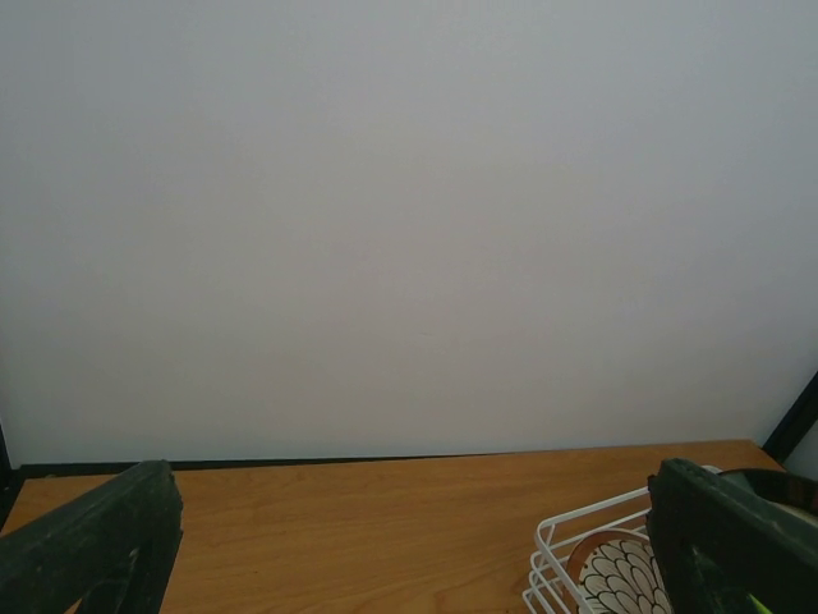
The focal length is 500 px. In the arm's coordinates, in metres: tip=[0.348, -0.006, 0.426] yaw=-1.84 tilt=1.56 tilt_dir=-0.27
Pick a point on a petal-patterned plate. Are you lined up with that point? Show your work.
Petal-patterned plate: pixel (611, 566)
Where the gripper would land if it went straight down: below the picture
Offset right in the picture: about 0.243 m
Offset up in the picture: about 0.238 m
Picture right, in the arm's axes = (cos(yaw), sin(yaw)) = (cos(-1.84), sin(-1.84)) = (-0.266, -0.964)
Picture up, in the arm's axes = (-sin(yaw), cos(yaw)) = (0.964, -0.266)
Move = offset right * picture right + offset up * picture up = 0.243 * (-0.266, -0.964) + 0.238 * (0.964, -0.266) = (0.165, -0.298) m
Target = tip + move = (0.348, -0.006) + (0.165, -0.298) = (0.513, -0.304) m
Distance to move = sqrt(0.165^2 + (-0.298)^2) = 0.341 m
Lined up (within 0.02 m)? 0.341 >= 0.02, so no
